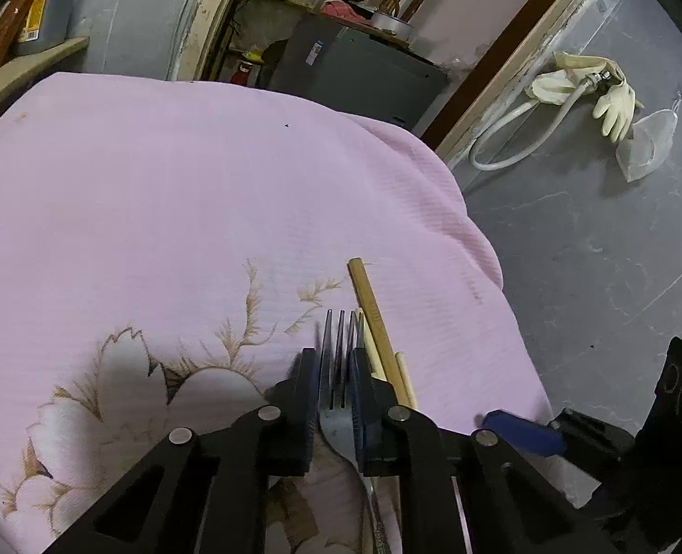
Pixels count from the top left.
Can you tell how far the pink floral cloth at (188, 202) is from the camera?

13.1 cm

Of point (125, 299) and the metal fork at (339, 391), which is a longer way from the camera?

The metal fork at (339, 391)

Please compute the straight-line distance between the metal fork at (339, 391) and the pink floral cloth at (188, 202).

11.9 cm

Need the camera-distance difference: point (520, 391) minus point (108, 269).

8.5 cm

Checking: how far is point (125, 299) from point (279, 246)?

8.1 cm

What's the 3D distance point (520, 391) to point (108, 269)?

26.7 cm

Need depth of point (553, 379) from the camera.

54.2 cm

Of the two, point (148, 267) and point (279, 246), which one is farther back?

Point (279, 246)

